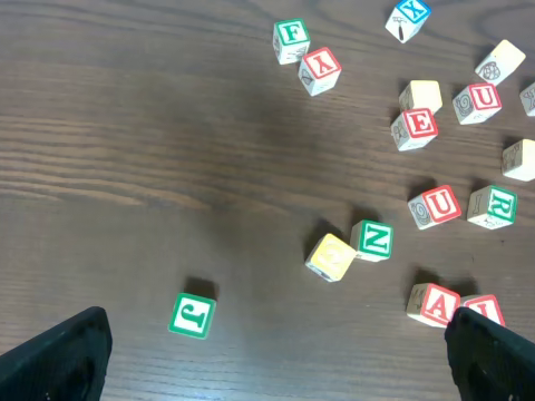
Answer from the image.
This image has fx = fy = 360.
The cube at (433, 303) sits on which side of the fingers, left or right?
right
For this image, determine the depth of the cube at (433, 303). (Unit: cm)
30.4
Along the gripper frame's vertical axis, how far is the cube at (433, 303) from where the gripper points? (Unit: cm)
down by 13.9
